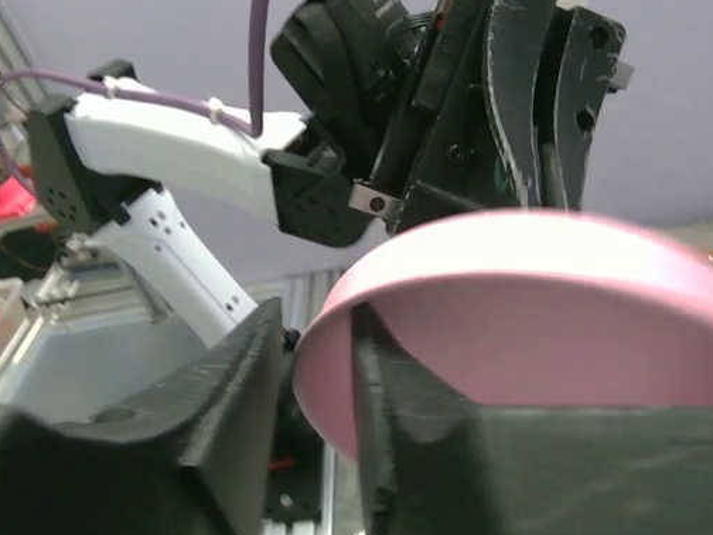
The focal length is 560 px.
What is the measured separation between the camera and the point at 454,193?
0.201 metres

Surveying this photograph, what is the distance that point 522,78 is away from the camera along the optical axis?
0.602 ft

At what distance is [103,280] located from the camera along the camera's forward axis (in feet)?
3.288

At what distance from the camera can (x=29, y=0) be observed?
0.610 meters

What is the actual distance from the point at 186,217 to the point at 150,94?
447 mm

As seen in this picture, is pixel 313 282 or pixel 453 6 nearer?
pixel 453 6

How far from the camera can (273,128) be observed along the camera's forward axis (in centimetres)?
35.8

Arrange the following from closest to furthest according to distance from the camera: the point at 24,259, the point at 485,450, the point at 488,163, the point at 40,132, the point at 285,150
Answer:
1. the point at 485,450
2. the point at 488,163
3. the point at 285,150
4. the point at 40,132
5. the point at 24,259

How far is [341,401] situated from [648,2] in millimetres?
674

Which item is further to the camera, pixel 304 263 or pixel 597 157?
pixel 304 263

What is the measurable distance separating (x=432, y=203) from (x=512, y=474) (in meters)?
0.171

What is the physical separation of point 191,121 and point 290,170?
0.099 metres

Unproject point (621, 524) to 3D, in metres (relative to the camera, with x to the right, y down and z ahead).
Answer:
(0.014, 0.014, 0.031)

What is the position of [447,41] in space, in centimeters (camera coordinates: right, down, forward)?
(3.3, -8.1, 19.8)

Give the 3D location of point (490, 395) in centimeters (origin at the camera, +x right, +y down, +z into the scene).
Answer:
(4.0, 3.9, 17.3)

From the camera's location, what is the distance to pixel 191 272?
499 mm

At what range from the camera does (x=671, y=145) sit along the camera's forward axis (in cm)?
74.2

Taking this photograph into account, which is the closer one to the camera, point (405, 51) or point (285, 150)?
point (405, 51)

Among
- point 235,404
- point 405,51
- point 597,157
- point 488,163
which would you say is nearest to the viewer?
point 235,404

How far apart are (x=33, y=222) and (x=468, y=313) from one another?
1.341 metres

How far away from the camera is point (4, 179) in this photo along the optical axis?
1238mm

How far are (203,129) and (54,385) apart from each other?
2.102 feet

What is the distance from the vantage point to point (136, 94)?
389 millimetres
